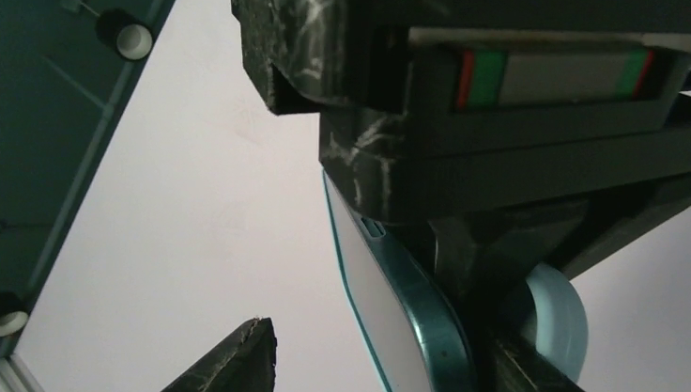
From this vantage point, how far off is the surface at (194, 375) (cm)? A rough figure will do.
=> about 7 centimetres
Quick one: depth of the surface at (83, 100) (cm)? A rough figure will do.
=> about 259 centimetres
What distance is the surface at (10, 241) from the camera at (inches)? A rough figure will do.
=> about 115 inches
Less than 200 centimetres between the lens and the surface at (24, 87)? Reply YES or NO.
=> NO
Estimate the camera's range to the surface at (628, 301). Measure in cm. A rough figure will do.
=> about 37 centimetres
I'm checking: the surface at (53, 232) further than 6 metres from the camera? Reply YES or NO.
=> NO
